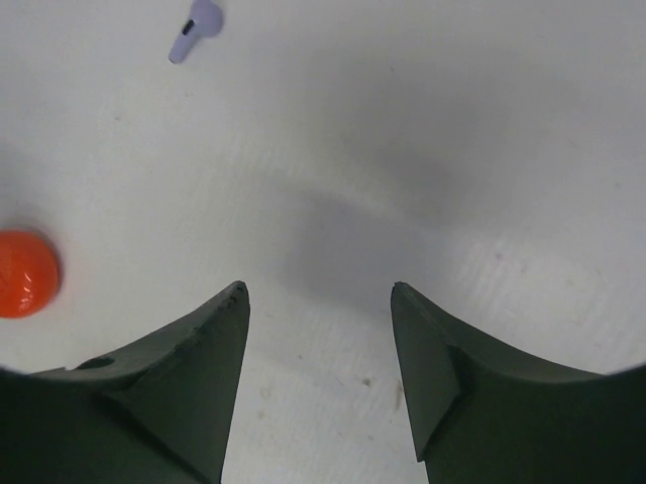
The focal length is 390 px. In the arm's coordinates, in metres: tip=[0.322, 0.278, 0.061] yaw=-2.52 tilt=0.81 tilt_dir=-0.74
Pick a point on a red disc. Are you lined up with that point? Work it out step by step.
Red disc: pixel (27, 261)
Going straight down, the gripper lands at: (339, 273)
Offset right in the picture: about -0.164 m
Offset up in the picture: about 0.002 m
Picture right, in the arm's axes = (cos(yaw), sin(yaw)) = (cos(-2.52), sin(-2.52)) = (-0.813, -0.582)
Picture up, in the arm's axes = (-sin(yaw), cos(yaw)) = (0.582, -0.813)
Move = offset right * picture right + offset up * picture up = -0.164 * (-0.813, -0.582) + 0.002 * (0.582, -0.813) = (0.134, 0.094) m
Goal = tip + move = (0.322, 0.278) + (0.134, 0.094) = (0.456, 0.372) m
Distance to move = sqrt(0.134^2 + 0.094^2) = 0.164 m
Lined up (within 0.02 m)? 0.164 >= 0.02, so no
